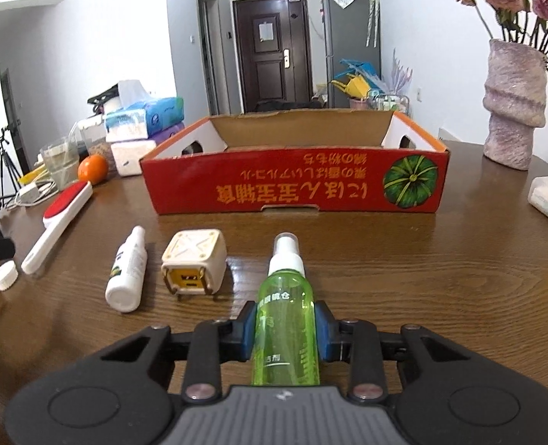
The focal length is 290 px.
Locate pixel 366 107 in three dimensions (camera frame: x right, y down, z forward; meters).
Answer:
(0.775, -0.993, 2.216)

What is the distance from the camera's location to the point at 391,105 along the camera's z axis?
1658 millimetres

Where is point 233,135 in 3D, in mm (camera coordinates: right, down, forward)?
(-72, -156, 492)

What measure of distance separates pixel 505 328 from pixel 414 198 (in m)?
0.163

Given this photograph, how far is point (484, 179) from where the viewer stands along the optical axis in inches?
13.74

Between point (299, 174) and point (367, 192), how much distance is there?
0.232ft

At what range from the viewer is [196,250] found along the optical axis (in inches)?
8.02

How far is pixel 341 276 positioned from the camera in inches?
8.40

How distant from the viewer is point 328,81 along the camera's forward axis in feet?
8.921

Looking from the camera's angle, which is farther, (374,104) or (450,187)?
(374,104)

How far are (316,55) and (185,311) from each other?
4722 millimetres

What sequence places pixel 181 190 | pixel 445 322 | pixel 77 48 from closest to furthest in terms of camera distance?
pixel 445 322, pixel 181 190, pixel 77 48

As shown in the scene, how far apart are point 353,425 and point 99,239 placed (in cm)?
34.1

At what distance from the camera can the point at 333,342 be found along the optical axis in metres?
0.090

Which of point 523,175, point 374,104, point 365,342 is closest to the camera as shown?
point 365,342

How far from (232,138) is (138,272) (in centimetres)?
34.5

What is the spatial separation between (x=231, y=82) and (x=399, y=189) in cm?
439.4

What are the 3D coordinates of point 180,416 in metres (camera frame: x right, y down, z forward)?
(-0.020, 0.039, 0.046)

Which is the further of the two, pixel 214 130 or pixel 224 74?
pixel 224 74

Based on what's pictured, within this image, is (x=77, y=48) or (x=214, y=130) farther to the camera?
(x=77, y=48)

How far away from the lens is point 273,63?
4146 millimetres

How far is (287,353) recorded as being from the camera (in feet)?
0.347

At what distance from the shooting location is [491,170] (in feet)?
1.238
